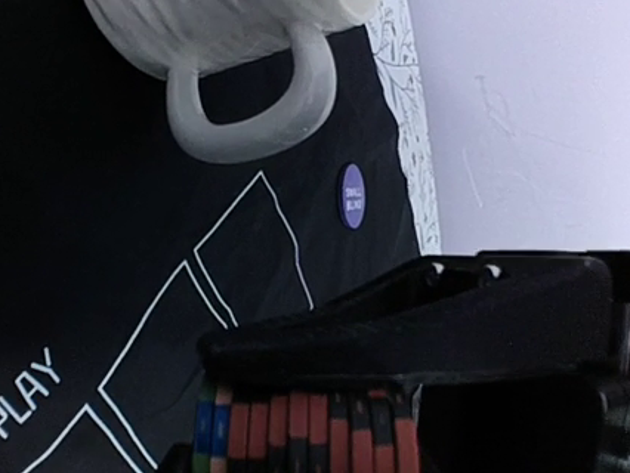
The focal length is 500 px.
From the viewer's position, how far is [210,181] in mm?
216

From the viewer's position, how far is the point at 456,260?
135 mm

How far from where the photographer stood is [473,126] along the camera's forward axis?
682 millimetres

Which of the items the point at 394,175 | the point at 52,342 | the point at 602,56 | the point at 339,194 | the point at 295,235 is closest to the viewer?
the point at 52,342

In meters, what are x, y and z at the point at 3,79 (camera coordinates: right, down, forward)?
(-0.091, -0.045, 0.123)

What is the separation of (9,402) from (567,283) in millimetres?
145

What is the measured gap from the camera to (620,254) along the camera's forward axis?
0.340 ft

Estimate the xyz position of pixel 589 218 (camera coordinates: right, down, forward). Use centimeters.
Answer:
(38.6, -2.2, 63.9)

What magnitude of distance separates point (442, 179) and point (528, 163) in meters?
0.128

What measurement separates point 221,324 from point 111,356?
0.066 m

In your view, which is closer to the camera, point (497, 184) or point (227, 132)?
point (227, 132)

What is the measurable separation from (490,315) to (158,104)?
0.496ft

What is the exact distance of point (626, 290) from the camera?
4.03 inches

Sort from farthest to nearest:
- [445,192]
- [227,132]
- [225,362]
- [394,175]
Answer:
[445,192]
[394,175]
[227,132]
[225,362]

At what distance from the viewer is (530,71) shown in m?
0.631

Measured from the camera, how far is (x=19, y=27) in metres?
0.127

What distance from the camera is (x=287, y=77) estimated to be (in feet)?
0.932

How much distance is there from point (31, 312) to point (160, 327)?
5.9 centimetres

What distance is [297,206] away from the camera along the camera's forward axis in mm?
291

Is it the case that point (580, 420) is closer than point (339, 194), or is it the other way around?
point (580, 420)

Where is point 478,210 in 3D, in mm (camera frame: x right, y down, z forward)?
(237, -36, 705)

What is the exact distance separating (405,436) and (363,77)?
1.241ft

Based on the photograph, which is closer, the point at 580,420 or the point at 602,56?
the point at 580,420
